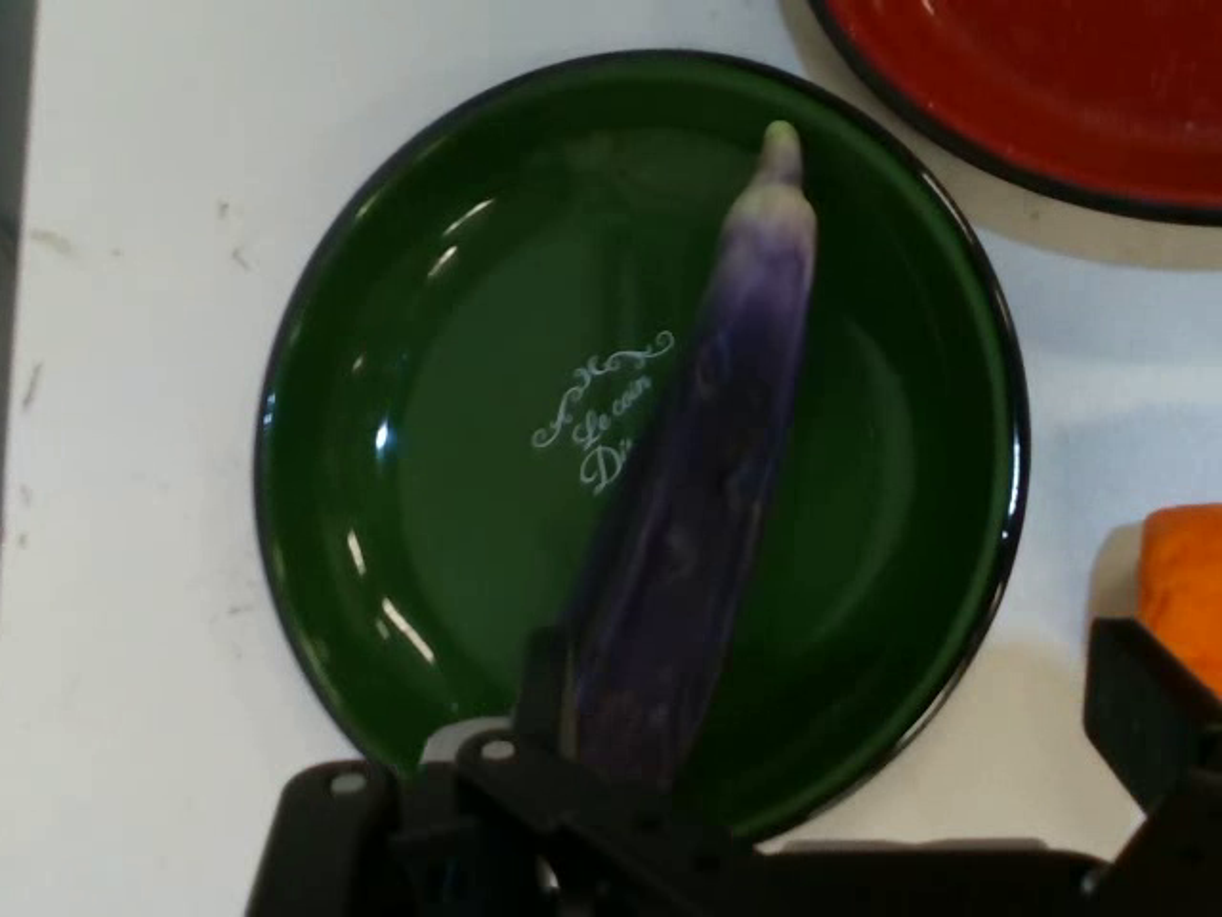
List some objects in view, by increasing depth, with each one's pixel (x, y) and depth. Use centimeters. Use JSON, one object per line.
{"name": "orange object", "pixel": [1180, 568], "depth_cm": 25.0}
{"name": "purple eggplant", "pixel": [652, 612], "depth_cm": 29.1}
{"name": "red plate", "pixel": [1102, 104], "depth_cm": 30.8}
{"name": "green plate", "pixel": [463, 369], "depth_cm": 36.9}

